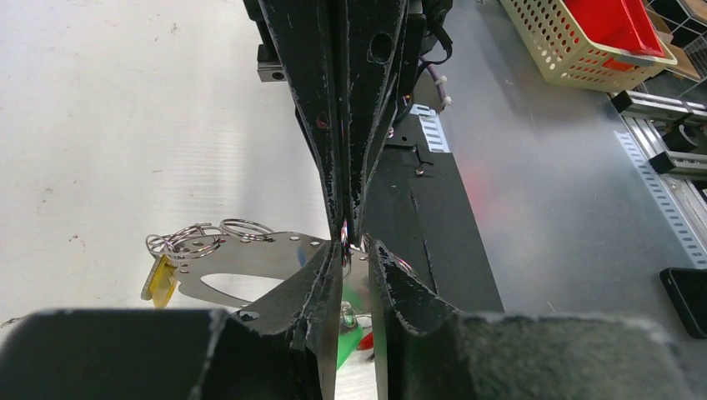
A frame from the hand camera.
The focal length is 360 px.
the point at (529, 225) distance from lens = 40 centimeters.
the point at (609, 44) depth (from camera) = 52 centimeters.
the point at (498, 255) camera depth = 37 centimeters.
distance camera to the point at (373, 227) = 33 centimeters.
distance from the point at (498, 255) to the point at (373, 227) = 14 centimeters.
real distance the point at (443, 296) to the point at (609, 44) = 47 centimeters.
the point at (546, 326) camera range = 3 centimeters.
